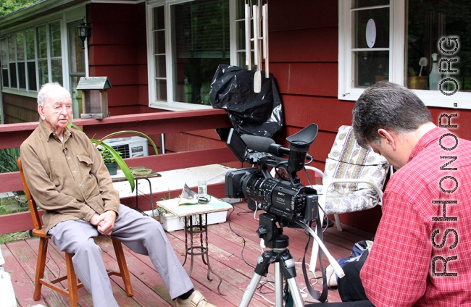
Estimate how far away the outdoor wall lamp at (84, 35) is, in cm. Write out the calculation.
Endpoints: (80, 23), (84, 48)
Actual size: about 31.7 cm
Apparent size = sqrt((84 - 80)^2 + (48 - 23)^2) = 25 px
Focal length: about 540 px
Depth = focal length * actual size / apparent size = 540 * 31.7 / 25 = 684.7 cm
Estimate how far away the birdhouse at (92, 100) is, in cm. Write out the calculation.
Endpoints: (94, 76), (94, 119)
Actual size: about 31.7 cm
Apparent size = 119 - 76 = 43 px
Depth = focal length * actual size / apparent size = 540 * 31.7 / 43 = 398.1 cm
